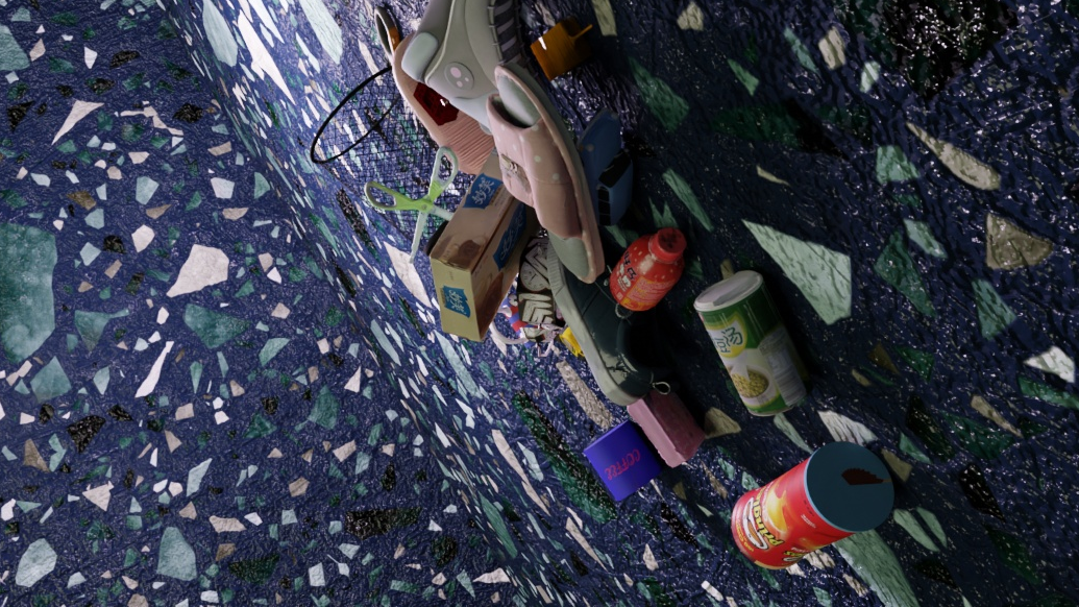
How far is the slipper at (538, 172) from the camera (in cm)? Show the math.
Edge pixels: (496, 65), (594, 282)
Real size across the line of sight ≈ 23.9 cm
Apparent size = √((594 - 496)² + (282 - 65)²) = 238 px
Focal length ≈ 960 px
Distance from the camera = focal length · real size / apparent size = 960 · 23.9 / 238 = 96.4 cm
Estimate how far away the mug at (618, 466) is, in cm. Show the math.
Edge pixels: (605, 432), (641, 487)
Real size across the line of sight ≈ 9.4 cm
Apparent size = √((641 - 605)² + (487 - 432)²) = 66 px
Distance from the camera = focal length · real size / apparent size = 960 · 9.4 / 66 = 136.7 cm
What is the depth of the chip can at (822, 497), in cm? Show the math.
Edge pixels: (733, 539), (889, 470)
Real size across the line of sight ≈ 16.9 cm
Apparent size = √((889 - 733)² + (539 - 470)²) = 171 px
Distance from the camera = focal length · real size / apparent size = 960 · 16.9 / 171 = 94.9 cm
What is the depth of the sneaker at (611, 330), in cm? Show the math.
Edge pixels: (551, 248), (632, 403)
Real size across the line of sight ≈ 20.1 cm
Apparent size = √((632 - 551)² + (403 - 248)²) = 175 px
Distance from the camera = focal length · real size / apparent size = 960 · 20.1 / 175 = 110.3 cm
